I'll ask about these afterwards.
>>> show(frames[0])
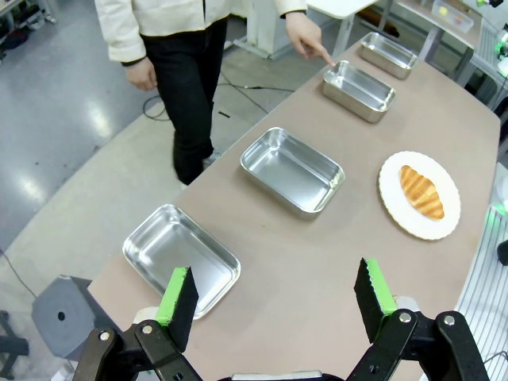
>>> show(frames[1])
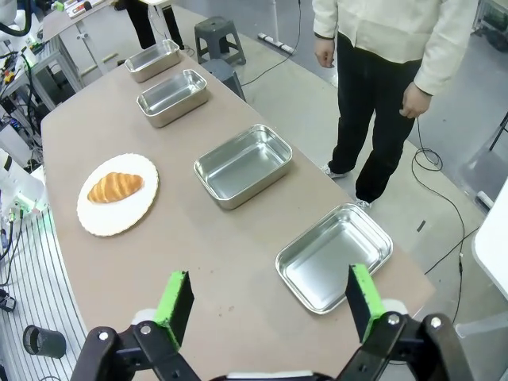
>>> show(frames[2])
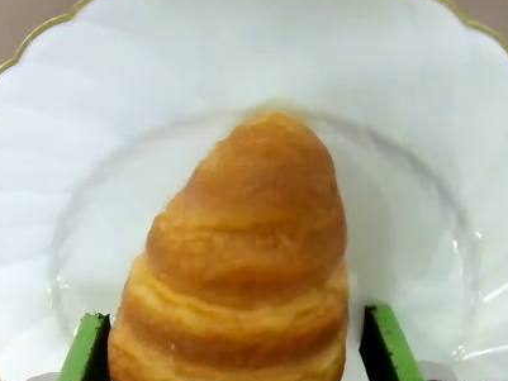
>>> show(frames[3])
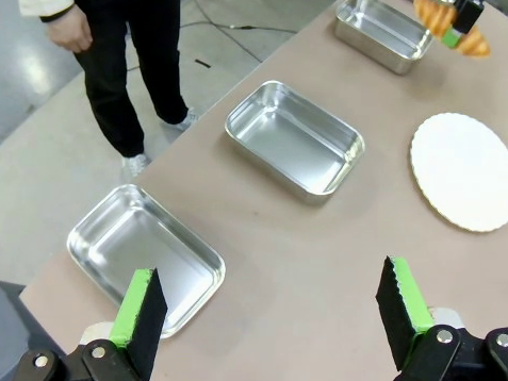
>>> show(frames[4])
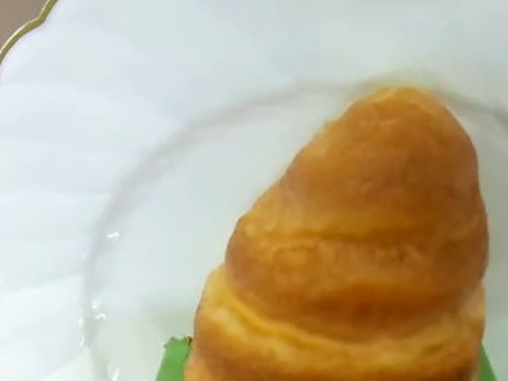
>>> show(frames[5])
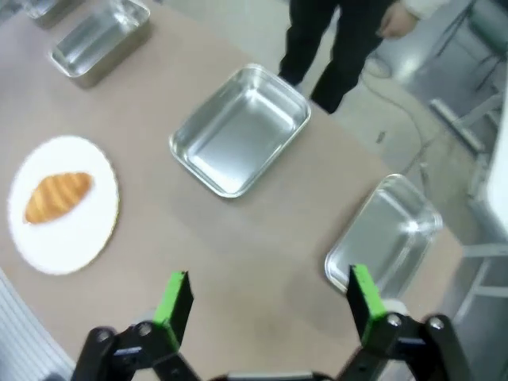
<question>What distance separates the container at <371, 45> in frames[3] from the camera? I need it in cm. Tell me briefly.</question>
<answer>The camera is 65.8 centimetres from the container at <371, 45> in frames[3].</answer>
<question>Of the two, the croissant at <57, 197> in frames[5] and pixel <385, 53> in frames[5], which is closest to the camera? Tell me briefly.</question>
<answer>It's the croissant at <57, 197> in frames[5].</answer>
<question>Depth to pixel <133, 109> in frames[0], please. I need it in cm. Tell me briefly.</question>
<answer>I'd estimate 190.1 centimetres.</answer>
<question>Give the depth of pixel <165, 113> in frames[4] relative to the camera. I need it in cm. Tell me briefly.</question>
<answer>Somewhere near 12.6 centimetres.</answer>
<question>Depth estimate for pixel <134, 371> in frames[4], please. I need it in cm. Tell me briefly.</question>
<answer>Looks like 16.0 centimetres.</answer>
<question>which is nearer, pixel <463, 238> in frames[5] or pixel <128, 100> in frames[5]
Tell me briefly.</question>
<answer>It looks like pixel <128, 100> in frames[5] is nearer.</answer>
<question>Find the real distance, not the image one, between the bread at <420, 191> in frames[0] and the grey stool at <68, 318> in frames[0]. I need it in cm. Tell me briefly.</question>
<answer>About 114.9 centimetres, straight-line.</answer>
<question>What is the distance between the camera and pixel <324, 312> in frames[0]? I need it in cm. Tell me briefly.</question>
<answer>Maybe 46.7 centimetres.</answer>
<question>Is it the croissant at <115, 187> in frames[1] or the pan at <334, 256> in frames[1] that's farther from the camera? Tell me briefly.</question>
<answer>The croissant is the farther one.</answer>
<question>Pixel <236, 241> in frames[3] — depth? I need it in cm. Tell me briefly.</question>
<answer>Around 52.5 centimetres.</answer>
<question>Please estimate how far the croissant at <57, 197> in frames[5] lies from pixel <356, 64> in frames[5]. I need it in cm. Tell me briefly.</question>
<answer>About 100.8 centimetres.</answer>
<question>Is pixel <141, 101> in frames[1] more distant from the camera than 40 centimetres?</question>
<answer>Yes.</answer>
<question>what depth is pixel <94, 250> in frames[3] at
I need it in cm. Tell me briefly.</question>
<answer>Approximately 49.7 centimetres.</answer>
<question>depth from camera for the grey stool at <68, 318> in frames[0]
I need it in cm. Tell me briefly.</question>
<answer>Somewhere near 81.8 centimetres.</answer>
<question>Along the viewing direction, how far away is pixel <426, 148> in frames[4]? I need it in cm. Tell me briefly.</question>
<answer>Pixel <426, 148> in frames[4] sits about 9.4 centimetres away.</answer>
